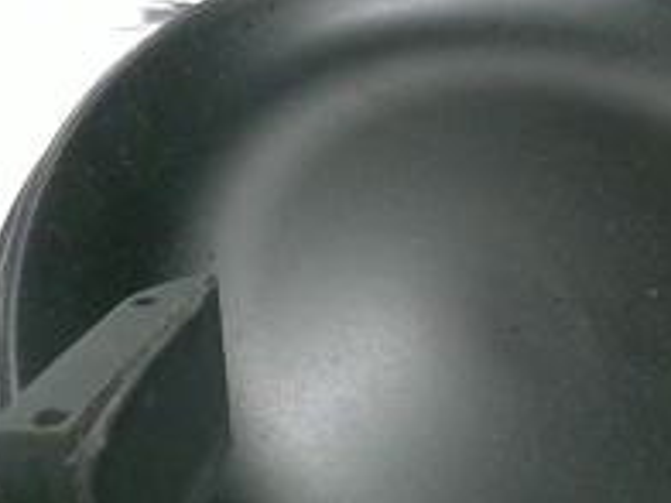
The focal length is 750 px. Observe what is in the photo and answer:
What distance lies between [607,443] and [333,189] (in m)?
0.080

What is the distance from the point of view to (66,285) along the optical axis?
13.2 cm

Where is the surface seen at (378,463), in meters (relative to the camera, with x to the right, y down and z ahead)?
(0.008, 0.039, 0.134)

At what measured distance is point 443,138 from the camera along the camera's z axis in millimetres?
182

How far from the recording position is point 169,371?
81 mm

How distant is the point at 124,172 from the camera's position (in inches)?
5.94

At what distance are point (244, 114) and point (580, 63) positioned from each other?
95mm

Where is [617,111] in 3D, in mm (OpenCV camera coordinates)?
(76, -38, 194)

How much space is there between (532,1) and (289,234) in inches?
4.00

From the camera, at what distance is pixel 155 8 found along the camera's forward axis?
0.751 feet

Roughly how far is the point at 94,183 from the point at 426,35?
0.097m

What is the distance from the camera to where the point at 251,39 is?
0.588 ft

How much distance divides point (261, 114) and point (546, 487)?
0.102 metres

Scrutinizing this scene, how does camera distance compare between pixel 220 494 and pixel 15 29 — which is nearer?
pixel 220 494

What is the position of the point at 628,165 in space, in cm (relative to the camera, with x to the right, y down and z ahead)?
(7.5, -2.2, 18.3)

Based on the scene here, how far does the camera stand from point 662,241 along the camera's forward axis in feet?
0.557

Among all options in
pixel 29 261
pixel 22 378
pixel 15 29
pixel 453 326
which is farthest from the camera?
pixel 15 29

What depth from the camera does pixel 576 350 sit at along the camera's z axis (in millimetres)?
151

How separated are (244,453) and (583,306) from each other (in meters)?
0.079

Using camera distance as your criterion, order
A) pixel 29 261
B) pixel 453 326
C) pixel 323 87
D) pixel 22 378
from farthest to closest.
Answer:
pixel 323 87 > pixel 453 326 > pixel 29 261 > pixel 22 378

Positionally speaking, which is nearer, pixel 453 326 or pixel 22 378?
pixel 22 378

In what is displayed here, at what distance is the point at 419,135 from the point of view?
7.17 inches

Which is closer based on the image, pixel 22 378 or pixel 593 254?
pixel 22 378
